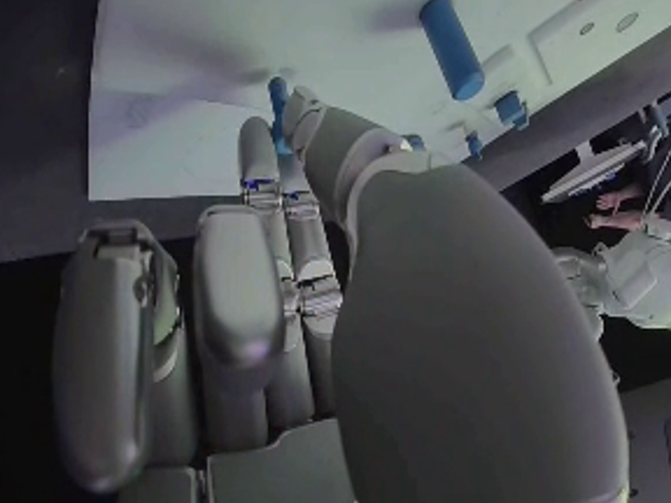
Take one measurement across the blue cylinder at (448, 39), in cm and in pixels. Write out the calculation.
True span ≈ 4.0 cm
Endpoints: (432, 1), (472, 96)
Span in the image = √((472 - 432)² + (96 - 1)²) = 103 px
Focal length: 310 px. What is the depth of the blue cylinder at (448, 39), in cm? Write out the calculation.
Depth = focal length · true span / span in the image = 310 · 4.0 / 103 = 12.0 cm
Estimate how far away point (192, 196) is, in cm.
21.8
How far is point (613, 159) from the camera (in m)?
1.28
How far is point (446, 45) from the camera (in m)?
0.12
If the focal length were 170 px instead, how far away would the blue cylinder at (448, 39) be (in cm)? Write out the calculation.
Depth = focal length · true span / span in the image = 170 · 4.0 / 103 = 6.6 cm
